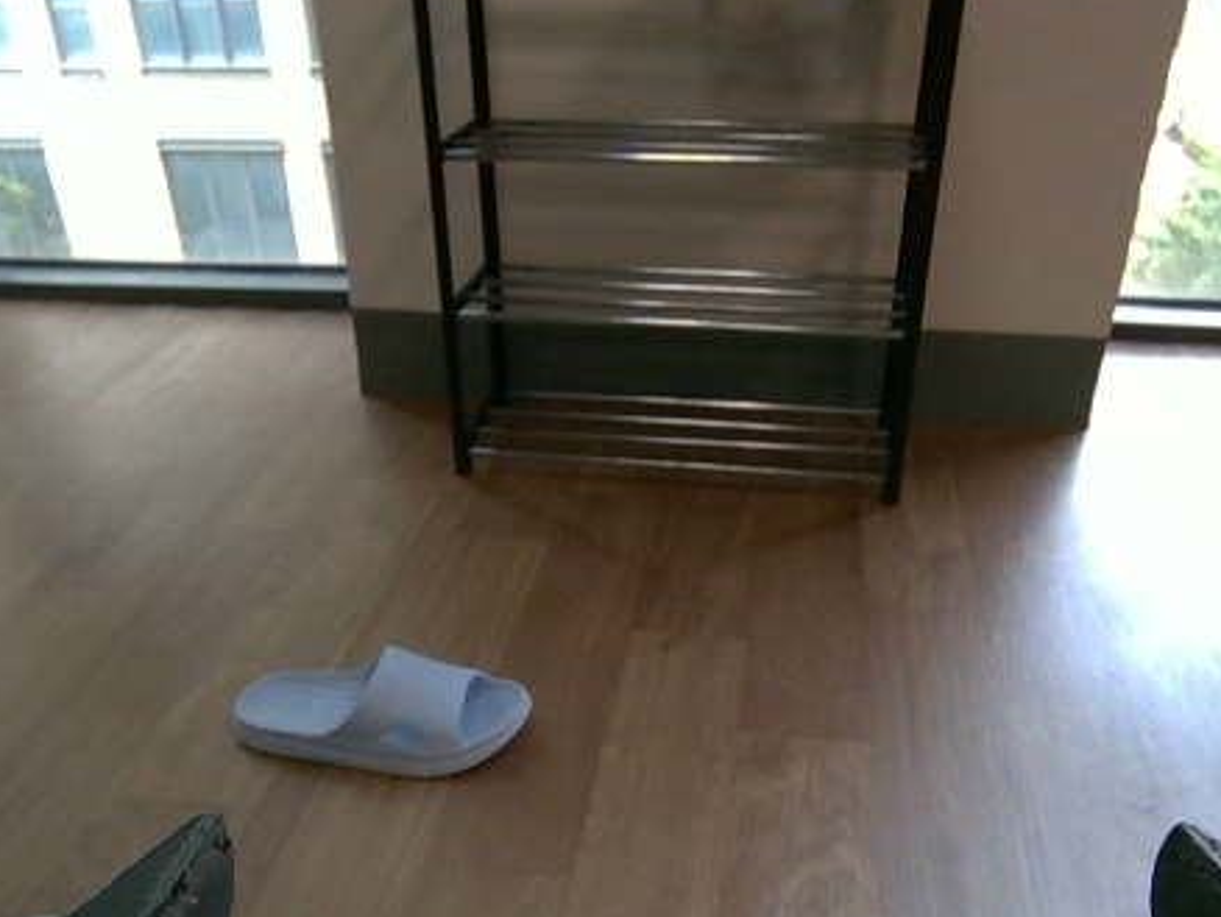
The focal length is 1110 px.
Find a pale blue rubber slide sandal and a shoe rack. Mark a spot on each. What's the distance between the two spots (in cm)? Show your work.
Pale blue rubber slide sandal: pixel (408, 714), depth ~ 84.6 cm
Shoe rack: pixel (765, 444), depth ~ 135.0 cm
Difference across the image ~ 44.3 cm
Depth difference = 135.0 - 84.6 = 50.4 cm
Straight-line distance = sqrt(difference across the image**2 + depth difference**2) = sqrt(44.3**2 + 50.4**2) = 67.1 cm
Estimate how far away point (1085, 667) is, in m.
0.977
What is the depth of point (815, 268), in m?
1.270
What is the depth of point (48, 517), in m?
1.217
